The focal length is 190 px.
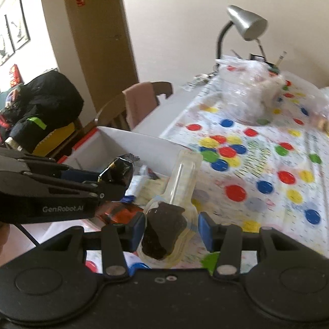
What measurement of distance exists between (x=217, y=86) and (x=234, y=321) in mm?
856

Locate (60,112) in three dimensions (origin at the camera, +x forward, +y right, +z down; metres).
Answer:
(1.538, -0.985, -0.499)

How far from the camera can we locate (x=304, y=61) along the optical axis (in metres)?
0.647

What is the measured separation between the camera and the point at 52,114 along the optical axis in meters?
1.471

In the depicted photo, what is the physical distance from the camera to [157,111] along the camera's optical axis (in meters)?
0.694

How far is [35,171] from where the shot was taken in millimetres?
179

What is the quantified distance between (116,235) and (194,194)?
0.333 m

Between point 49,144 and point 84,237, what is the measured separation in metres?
1.865

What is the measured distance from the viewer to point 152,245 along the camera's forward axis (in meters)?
0.131

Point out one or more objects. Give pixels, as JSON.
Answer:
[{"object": "clear-wrapped dark lollipop", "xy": [166, 228]}]

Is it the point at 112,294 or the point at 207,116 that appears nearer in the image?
the point at 112,294

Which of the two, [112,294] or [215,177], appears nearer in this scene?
[112,294]

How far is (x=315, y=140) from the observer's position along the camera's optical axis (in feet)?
1.515

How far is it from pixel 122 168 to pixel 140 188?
0.519ft

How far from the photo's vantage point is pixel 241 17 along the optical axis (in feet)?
1.688

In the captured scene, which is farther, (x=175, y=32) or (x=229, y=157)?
(x=175, y=32)

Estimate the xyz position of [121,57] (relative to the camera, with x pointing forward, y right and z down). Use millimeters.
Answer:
(2273, -602, -1488)

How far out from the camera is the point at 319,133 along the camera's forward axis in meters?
0.481
